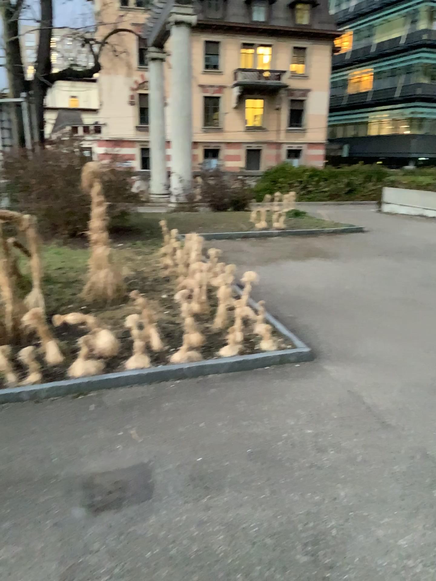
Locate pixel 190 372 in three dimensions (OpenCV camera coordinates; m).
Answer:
(-0.19, 0.62, 3.39)

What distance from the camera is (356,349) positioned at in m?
3.75

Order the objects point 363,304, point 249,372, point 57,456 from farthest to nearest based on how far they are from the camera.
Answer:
point 363,304, point 249,372, point 57,456

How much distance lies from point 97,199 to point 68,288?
41.1 inches

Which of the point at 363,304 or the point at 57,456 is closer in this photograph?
the point at 57,456

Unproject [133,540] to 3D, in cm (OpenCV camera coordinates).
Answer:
(-33, 103, 193)

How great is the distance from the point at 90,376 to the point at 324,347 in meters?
1.80

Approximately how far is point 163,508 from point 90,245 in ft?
9.79

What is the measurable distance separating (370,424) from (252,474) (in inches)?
31.6

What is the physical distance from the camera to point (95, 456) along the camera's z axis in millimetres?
2496

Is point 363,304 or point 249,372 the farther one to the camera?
point 363,304

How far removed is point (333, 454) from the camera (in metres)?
2.45

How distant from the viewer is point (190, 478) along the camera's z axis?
2307 millimetres

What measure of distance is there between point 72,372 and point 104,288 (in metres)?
1.38

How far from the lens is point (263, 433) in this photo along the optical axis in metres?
2.67

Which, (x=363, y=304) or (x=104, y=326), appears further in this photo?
(x=363, y=304)

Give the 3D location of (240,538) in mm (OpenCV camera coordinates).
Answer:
(95, 1017, 1930)

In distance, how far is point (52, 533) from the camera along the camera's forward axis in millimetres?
1973

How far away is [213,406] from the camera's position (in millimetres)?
2979

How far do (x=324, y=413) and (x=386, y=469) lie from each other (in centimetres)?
58

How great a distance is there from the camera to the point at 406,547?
1.86 m

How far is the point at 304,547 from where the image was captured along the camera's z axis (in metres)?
1.87

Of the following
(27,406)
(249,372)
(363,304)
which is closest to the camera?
(27,406)
